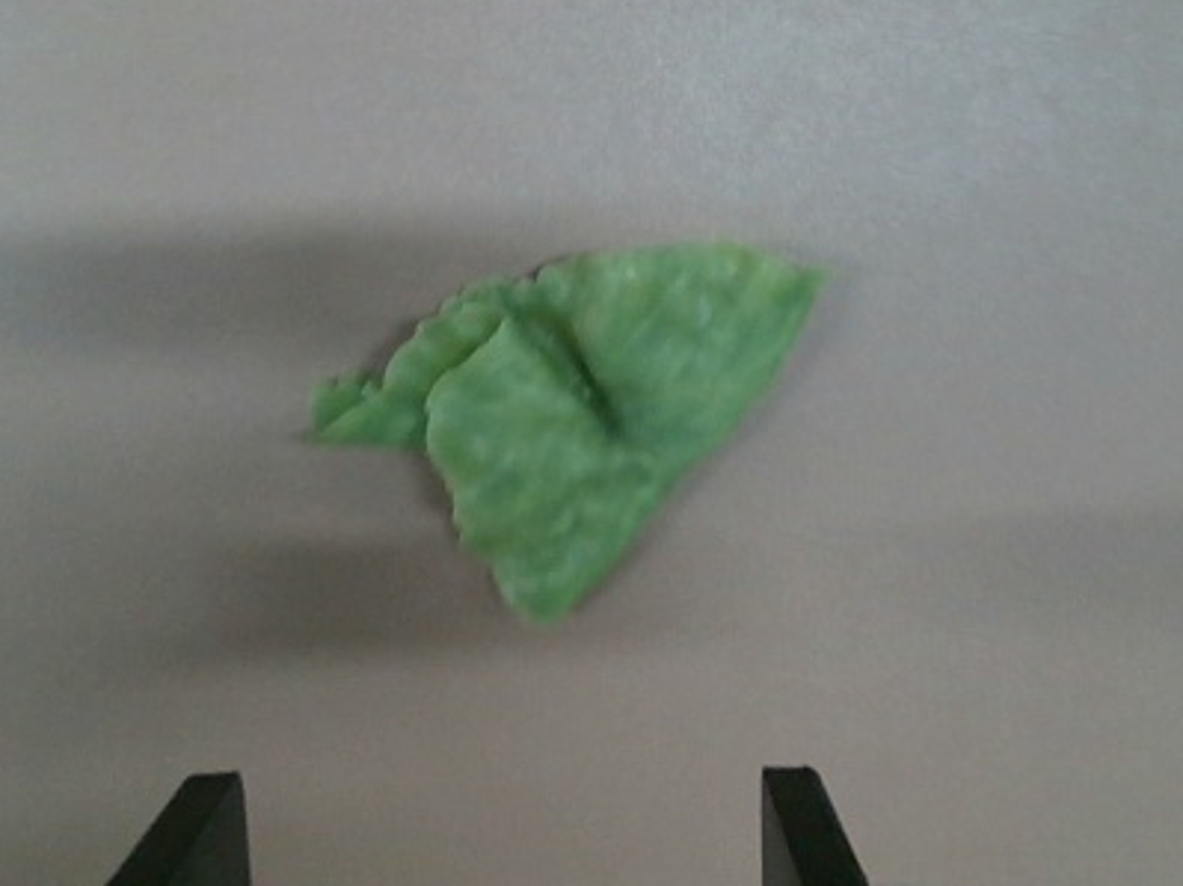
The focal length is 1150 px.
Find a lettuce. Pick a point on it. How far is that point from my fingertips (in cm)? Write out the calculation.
Where the fingertips would meet: at (503, 807), depth ≈ 16.4 cm
Lettuce: at (573, 407), depth ≈ 29.3 cm
Ahead = object depth − fingertip depth = 29.3 − 16.4 = 12.9 cm
Right of the fingertips ≈ 0.9 cm
Down from the fingertips ≈ -5.5 cm
Distance = √(ahead² + right² + down²) = √(12.9² + 0.9² + (-5.5)²) = 14.1 cm
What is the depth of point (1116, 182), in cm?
29.2
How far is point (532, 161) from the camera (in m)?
0.294
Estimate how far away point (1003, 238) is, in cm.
29.5
